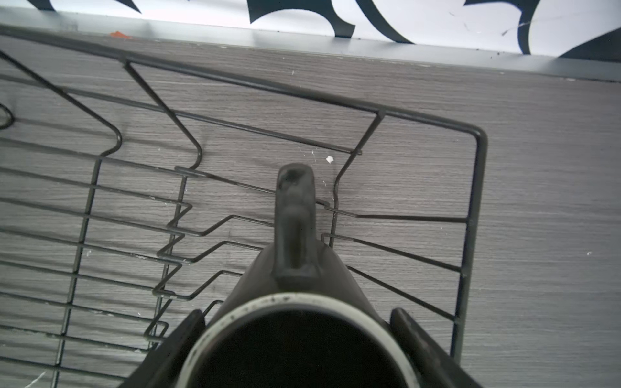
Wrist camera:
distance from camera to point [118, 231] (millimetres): 212
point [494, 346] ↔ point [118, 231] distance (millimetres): 409
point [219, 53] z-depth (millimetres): 242
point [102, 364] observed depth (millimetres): 206
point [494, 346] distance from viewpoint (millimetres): 237
